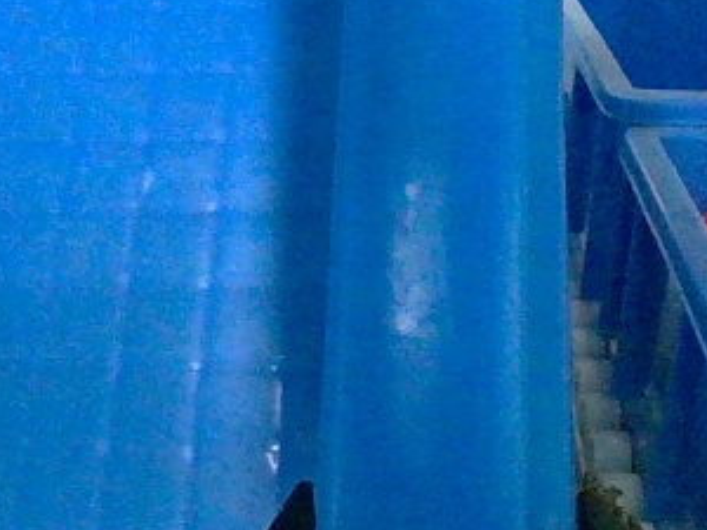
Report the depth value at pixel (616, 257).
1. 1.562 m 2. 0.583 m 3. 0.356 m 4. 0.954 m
2.
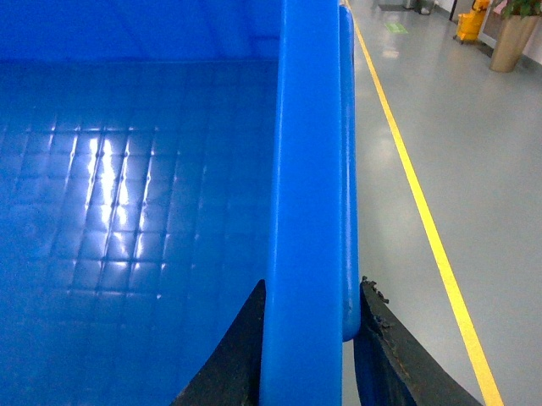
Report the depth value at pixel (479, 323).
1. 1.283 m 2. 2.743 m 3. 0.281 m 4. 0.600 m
1.
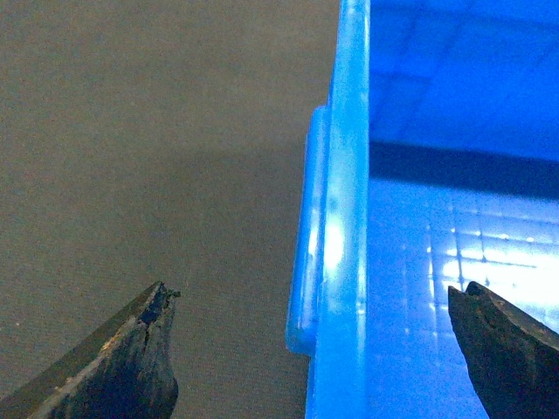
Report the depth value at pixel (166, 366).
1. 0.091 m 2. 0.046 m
1.
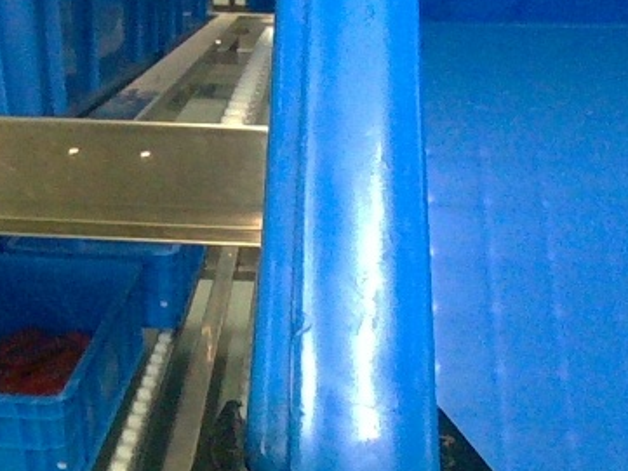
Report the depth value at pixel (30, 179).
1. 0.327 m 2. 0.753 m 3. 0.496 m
3.
